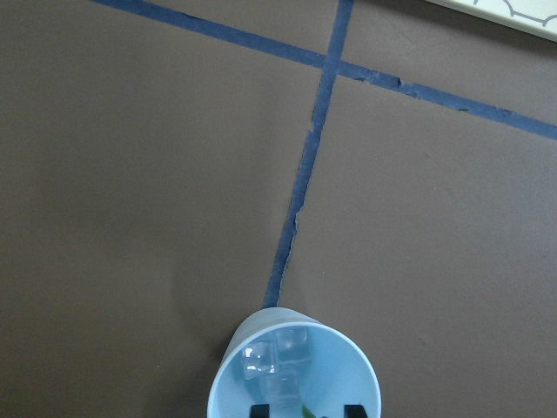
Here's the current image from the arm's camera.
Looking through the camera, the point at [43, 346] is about 24.4 centimeters away.
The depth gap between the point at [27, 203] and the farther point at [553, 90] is 4.3 centimeters.
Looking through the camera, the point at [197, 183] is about 25.8 centimeters away.
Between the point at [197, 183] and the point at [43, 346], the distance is 13.6 centimeters.
